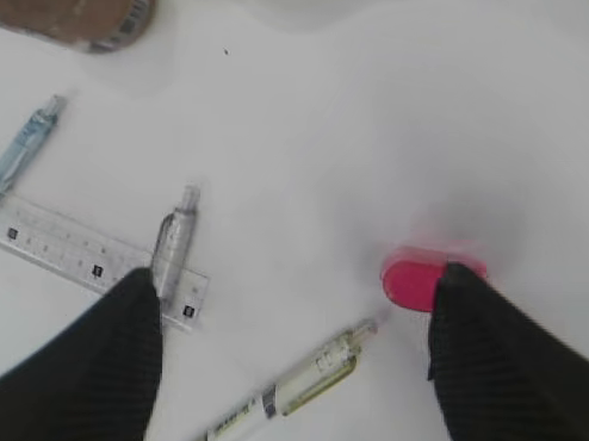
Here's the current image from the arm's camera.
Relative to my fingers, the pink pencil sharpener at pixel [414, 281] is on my right.
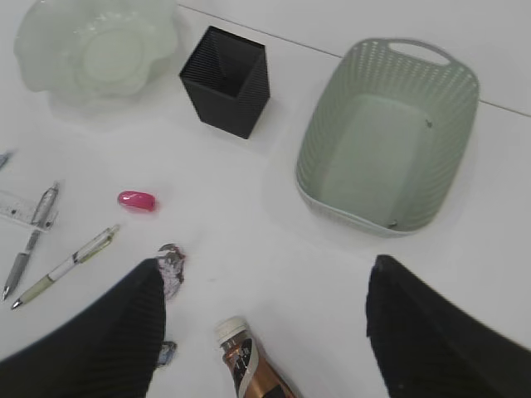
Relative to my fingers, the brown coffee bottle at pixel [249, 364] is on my left.
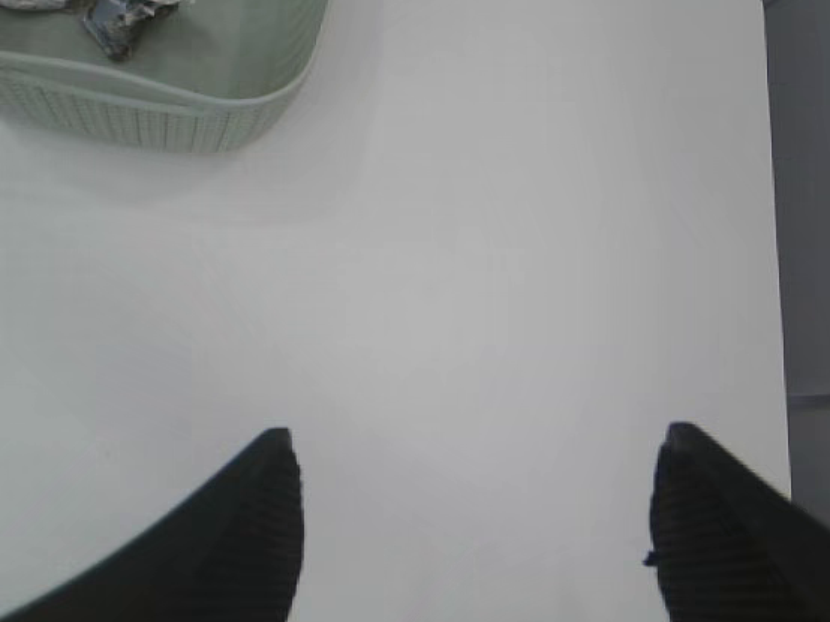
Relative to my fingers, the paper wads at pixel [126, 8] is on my left.
